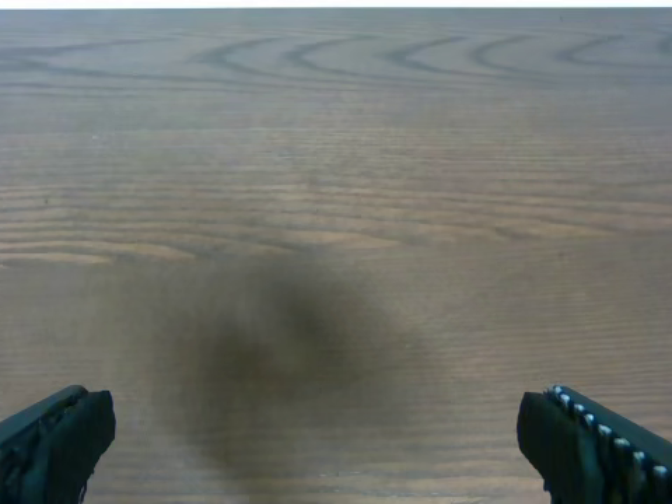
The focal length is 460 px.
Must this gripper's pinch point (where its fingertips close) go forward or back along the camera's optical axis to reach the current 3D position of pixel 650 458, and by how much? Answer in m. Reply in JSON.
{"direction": "back", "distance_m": 0.029}

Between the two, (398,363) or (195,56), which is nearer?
(398,363)

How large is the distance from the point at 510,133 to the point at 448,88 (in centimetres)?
8.1

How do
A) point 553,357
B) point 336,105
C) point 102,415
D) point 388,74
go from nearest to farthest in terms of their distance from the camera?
1. point 102,415
2. point 553,357
3. point 336,105
4. point 388,74

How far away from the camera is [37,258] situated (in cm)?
32.7

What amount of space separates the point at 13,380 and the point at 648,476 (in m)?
0.332

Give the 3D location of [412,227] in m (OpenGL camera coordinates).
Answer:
(0.061, 0.020, -0.371)

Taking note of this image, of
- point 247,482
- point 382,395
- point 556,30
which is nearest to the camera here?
point 247,482

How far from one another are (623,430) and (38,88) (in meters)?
0.521

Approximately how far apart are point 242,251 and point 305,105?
17.7 cm

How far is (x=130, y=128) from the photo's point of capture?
40.8 cm

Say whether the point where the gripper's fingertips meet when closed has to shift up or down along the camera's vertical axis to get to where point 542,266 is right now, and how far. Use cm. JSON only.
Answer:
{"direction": "up", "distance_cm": 2.2}

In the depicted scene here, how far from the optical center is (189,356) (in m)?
0.298

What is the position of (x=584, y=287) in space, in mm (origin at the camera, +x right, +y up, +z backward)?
(190, -27, -354)

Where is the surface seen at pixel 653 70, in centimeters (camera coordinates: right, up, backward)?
(35.8, 20.5, -52.2)

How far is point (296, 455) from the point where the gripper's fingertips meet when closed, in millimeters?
197

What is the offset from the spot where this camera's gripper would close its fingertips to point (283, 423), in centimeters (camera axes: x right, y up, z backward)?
(-2.8, -7.2, -18.5)

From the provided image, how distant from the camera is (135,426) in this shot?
0.271m

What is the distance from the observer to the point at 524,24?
1.817 ft

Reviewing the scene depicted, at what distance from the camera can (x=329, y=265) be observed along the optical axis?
1.133 feet

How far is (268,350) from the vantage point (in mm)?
304

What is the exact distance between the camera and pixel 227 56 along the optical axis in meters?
0.476

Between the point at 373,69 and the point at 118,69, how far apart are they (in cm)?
26.2

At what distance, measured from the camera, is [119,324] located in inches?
12.01

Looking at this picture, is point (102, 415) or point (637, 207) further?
point (637, 207)

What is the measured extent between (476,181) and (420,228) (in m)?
0.079
